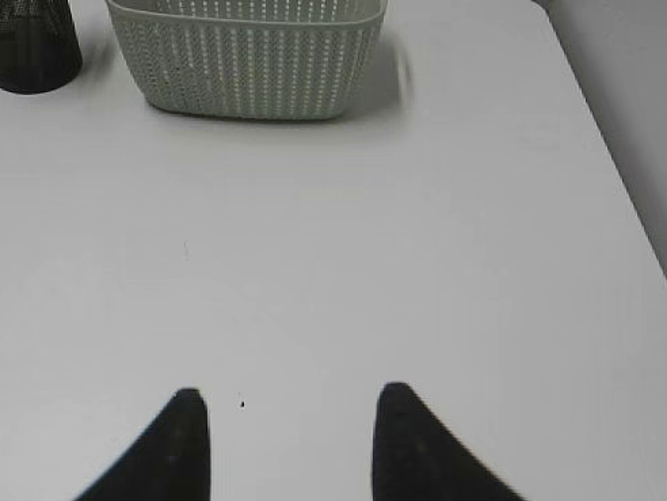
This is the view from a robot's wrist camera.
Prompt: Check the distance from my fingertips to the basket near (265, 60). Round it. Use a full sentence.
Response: Distance from the claw tips to the basket near (265, 60) is estimated at 16 inches.

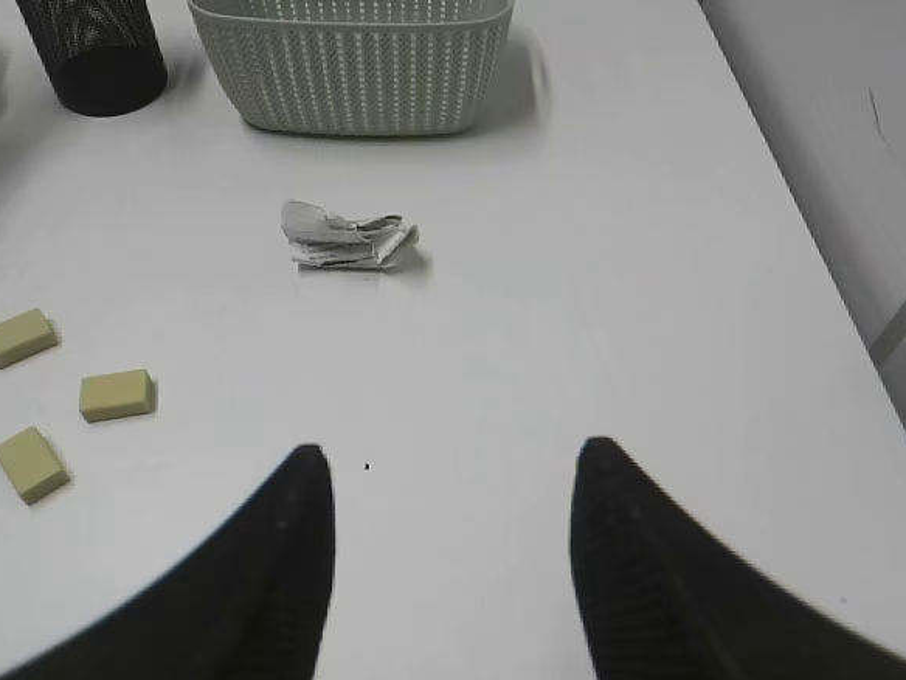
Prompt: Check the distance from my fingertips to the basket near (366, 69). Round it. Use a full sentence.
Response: Distance from the claw tips to the basket near (366, 69) is estimated at 16 inches.

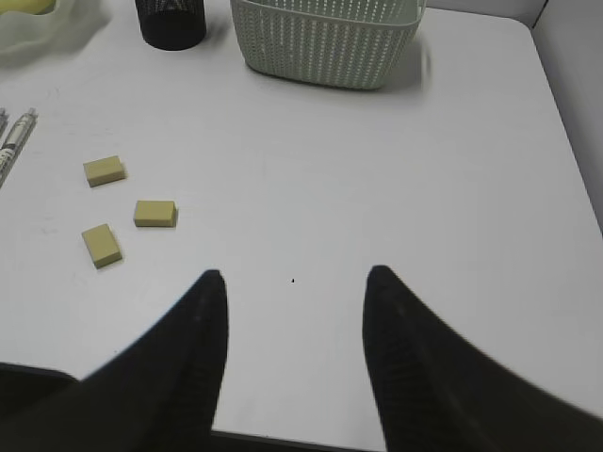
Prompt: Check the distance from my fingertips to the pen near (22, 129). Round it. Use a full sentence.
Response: Distance from the claw tips to the pen near (22, 129) is estimated at 17 inches.

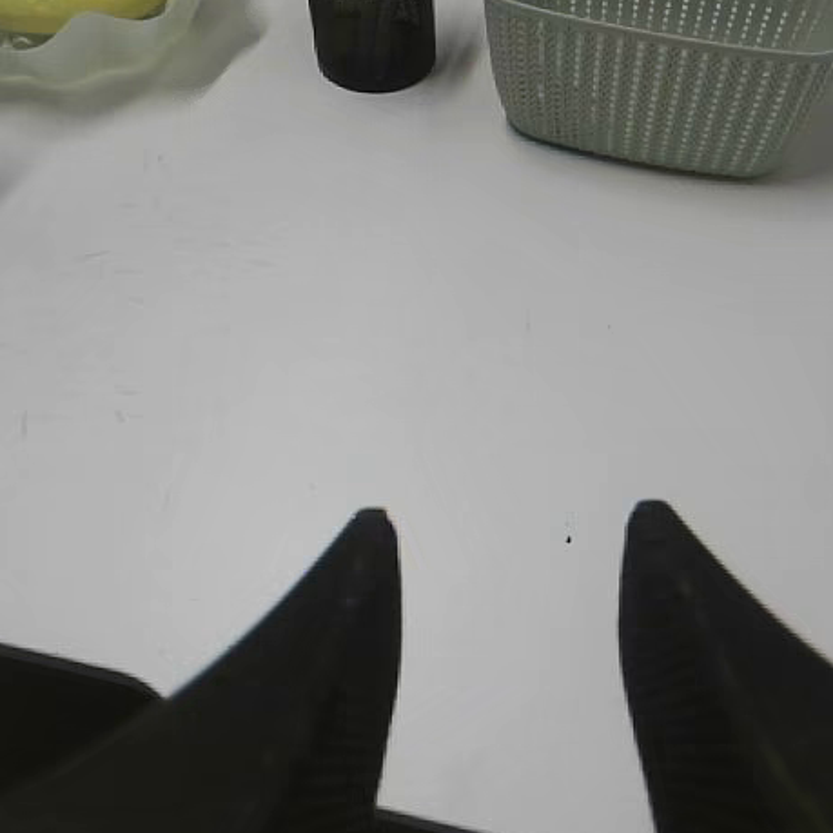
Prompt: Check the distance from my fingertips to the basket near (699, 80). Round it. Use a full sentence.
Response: Distance from the claw tips to the basket near (699, 80) is estimated at 15 inches.

